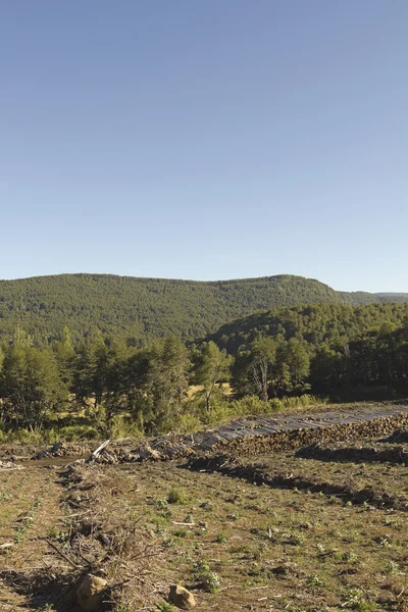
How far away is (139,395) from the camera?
5166 cm

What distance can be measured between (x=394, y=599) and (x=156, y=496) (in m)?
11.5

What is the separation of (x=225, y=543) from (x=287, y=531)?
2.10 metres

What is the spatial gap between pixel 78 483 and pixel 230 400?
47936 millimetres

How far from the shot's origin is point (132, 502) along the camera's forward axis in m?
17.0

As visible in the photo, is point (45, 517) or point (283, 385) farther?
point (283, 385)

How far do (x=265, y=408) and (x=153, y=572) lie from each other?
144 feet

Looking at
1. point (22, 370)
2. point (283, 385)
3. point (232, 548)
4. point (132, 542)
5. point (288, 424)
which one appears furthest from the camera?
point (283, 385)

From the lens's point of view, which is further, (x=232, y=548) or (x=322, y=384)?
(x=322, y=384)

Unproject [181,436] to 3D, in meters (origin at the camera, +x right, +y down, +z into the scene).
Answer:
(-1.86, 10.54, 34.84)

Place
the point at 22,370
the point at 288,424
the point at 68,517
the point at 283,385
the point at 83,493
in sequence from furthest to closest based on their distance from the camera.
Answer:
the point at 283,385
the point at 22,370
the point at 288,424
the point at 83,493
the point at 68,517

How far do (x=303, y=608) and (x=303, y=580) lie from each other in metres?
1.44

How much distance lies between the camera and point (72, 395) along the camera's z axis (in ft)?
189

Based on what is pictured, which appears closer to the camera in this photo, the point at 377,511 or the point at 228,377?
the point at 377,511

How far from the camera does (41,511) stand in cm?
1548

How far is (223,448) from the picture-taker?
3084 centimetres

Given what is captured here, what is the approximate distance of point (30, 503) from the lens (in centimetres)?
1672

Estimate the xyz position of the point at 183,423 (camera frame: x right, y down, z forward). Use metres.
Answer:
(-2.19, 12.34, 45.00)

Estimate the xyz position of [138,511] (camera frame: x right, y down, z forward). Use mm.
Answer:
(-2356, 7360, 15391)

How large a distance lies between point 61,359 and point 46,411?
37.0 feet

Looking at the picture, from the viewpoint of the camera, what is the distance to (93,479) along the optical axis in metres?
20.6

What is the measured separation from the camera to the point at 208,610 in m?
8.20

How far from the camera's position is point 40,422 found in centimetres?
4928
